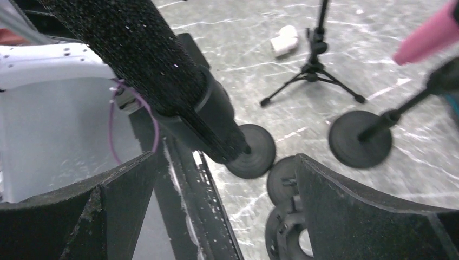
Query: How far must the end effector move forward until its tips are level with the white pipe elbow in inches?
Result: 14.5 in
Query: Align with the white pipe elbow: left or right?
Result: right
